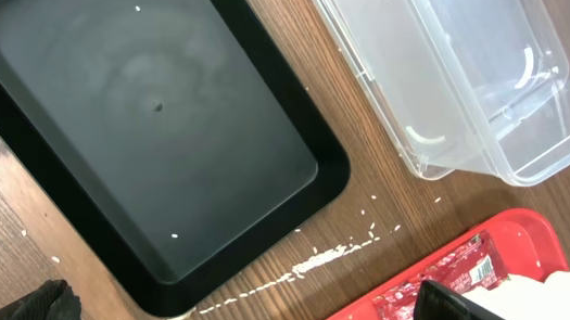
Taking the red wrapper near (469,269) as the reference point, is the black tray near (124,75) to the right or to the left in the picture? Left
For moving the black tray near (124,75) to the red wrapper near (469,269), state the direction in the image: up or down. Down
